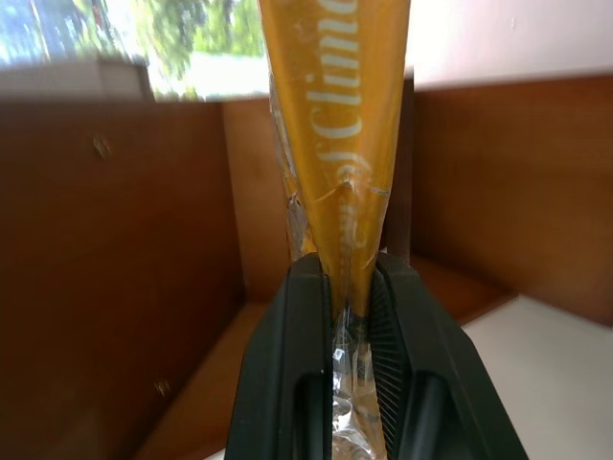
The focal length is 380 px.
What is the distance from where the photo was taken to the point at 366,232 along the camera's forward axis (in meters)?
0.075

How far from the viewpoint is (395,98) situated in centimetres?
6.7

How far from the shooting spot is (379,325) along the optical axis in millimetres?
76

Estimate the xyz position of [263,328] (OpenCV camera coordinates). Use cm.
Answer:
(-0.8, 1.8, 7.0)

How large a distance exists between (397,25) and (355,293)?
0.051 m

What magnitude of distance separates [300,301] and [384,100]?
0.040 metres

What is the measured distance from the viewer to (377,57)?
66 mm

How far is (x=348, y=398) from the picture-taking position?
0.099m

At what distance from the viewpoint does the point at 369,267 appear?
0.078 meters

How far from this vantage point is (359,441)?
10.6 cm

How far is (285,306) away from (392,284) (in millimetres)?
21

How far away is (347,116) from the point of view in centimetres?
6.8

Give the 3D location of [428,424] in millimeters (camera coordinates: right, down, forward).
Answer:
(20, 32, 63)

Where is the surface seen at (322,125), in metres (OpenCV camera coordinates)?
(0.003, -0.020, 0.069)

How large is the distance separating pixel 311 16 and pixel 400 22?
1.6 cm

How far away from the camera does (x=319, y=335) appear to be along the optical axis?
6.6 cm
